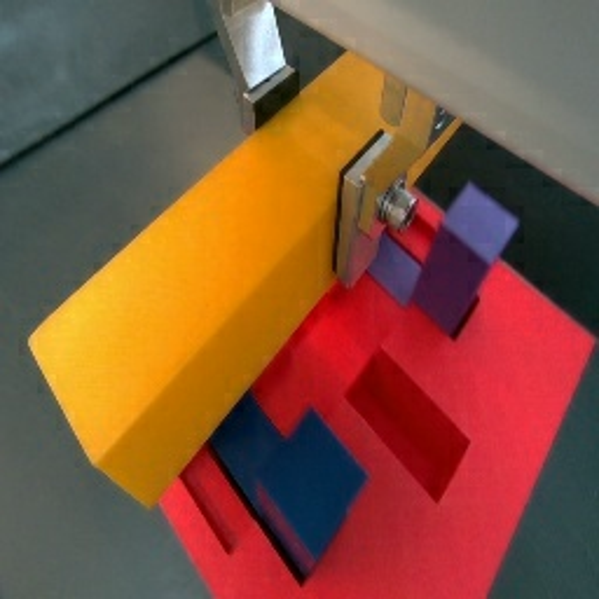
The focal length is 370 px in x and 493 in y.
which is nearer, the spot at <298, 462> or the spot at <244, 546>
The spot at <298, 462>
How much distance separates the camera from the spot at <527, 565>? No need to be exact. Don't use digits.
Twenty-two centimetres
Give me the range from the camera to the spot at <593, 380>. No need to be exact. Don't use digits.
Twenty-seven centimetres
